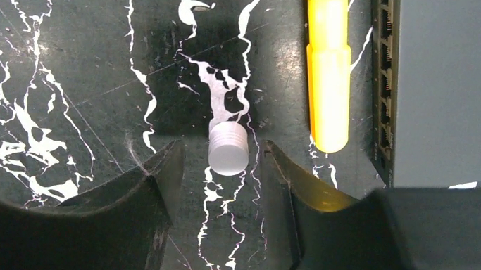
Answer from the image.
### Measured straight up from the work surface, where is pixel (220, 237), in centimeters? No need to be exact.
About 0 centimetres

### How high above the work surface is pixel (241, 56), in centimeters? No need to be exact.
About 0 centimetres

